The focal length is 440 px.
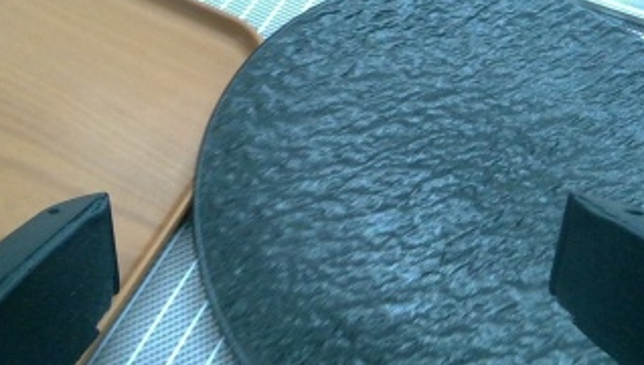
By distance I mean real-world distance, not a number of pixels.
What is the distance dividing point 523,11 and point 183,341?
20.2cm

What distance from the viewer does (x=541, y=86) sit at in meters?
0.196

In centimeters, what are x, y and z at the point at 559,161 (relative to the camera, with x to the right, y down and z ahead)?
(9.6, -0.9, 18.4)

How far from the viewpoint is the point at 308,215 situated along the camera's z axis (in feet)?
0.552

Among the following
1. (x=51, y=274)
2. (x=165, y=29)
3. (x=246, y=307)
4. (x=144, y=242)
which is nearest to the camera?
(x=51, y=274)

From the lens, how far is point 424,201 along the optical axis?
176 millimetres

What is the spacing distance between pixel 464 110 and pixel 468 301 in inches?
3.14

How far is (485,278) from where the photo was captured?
0.165 metres

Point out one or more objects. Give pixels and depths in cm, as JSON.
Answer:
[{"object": "striped grey placemat", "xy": [154, 363], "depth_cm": 15.9}, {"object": "wooden tray", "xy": [15, 90], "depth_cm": 19.7}, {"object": "round black plate", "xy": [460, 189], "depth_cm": 17.9}]

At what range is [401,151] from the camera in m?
0.184

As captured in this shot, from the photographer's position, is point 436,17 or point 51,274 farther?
point 436,17

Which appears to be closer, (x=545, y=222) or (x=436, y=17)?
(x=545, y=222)

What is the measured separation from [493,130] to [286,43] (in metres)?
0.095

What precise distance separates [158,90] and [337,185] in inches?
3.82

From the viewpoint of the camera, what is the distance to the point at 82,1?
220 millimetres

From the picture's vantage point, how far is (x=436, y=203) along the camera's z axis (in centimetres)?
17.6

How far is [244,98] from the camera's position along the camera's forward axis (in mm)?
179

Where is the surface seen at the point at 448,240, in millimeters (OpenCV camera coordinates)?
(48, 22, 171)
